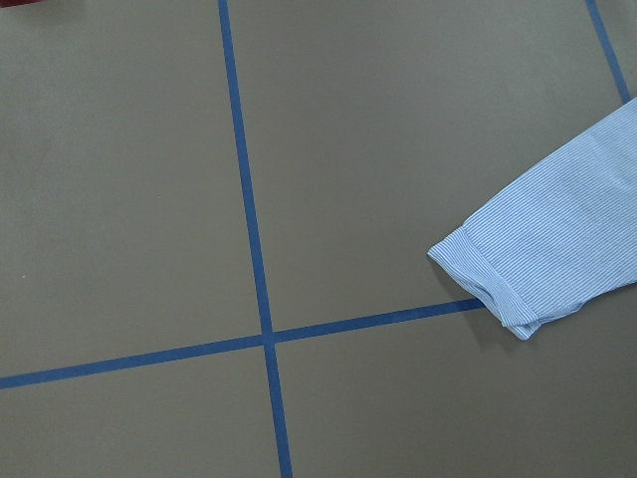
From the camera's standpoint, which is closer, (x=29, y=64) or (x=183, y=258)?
(x=183, y=258)

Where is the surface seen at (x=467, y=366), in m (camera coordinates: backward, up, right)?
(-0.413, -0.112, 0.132)

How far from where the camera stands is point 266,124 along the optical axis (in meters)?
0.47

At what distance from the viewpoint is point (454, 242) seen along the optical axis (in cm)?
43.1

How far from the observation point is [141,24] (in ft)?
1.61

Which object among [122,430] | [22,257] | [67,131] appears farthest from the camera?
[67,131]

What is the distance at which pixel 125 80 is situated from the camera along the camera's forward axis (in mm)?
477

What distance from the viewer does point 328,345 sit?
417 millimetres

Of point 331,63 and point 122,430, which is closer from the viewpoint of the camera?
point 122,430

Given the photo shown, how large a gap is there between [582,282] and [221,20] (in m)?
0.45

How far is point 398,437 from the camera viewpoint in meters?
0.40

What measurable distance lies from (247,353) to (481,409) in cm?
21.2

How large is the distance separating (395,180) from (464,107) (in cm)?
10.8

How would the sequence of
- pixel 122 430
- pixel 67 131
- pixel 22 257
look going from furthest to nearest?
pixel 67 131
pixel 22 257
pixel 122 430

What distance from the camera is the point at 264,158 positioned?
18.03 inches

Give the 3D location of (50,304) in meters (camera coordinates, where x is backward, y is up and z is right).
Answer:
(-0.424, -0.057, -0.247)

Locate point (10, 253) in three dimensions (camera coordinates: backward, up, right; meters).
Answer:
(-0.435, -0.011, -0.291)

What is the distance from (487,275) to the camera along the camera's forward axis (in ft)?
1.38

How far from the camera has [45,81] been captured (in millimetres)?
477

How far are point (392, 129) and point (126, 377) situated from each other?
342 mm

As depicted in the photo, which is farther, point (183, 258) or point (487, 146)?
point (487, 146)

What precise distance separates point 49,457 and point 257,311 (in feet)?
0.70

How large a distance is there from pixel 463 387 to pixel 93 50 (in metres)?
0.50
